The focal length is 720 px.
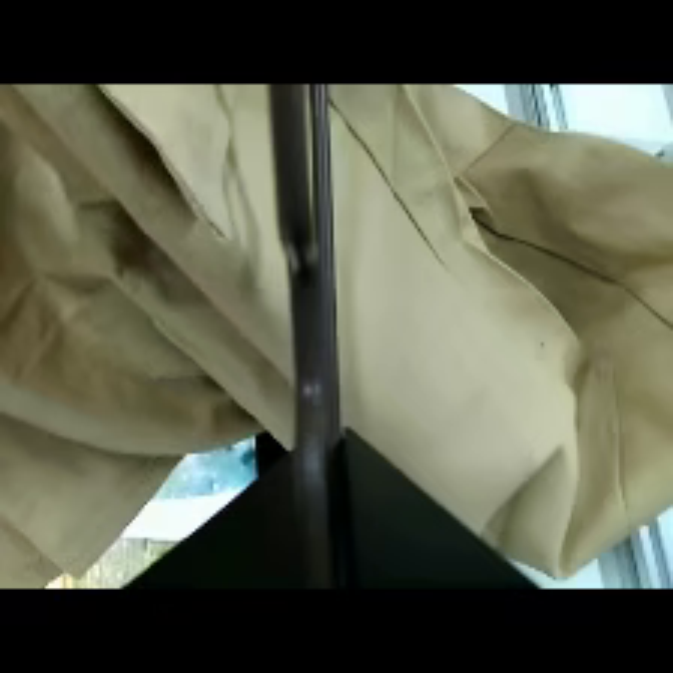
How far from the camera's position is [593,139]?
0.343m

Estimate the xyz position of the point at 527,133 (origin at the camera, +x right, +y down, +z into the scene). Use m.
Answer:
(0.106, -0.106, 0.357)

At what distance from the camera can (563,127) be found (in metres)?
0.423

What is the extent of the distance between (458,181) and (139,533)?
22.0 cm

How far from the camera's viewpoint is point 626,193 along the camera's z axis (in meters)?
0.325

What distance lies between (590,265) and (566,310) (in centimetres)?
2.4

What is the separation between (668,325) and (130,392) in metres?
0.235

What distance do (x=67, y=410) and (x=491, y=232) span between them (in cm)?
22.0

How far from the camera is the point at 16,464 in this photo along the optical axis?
0.271 meters

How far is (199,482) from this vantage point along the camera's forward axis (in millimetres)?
311

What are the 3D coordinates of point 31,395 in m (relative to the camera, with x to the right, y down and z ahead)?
(-0.105, 0.018, 0.269)

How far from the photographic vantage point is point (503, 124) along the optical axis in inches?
14.24

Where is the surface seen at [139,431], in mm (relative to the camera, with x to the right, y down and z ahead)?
(-68, 32, 281)

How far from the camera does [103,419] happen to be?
0.276 metres

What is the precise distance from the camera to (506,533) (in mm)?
302

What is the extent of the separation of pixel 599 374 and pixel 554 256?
2.51 inches

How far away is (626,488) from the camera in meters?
0.300

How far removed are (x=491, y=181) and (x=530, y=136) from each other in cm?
3.0
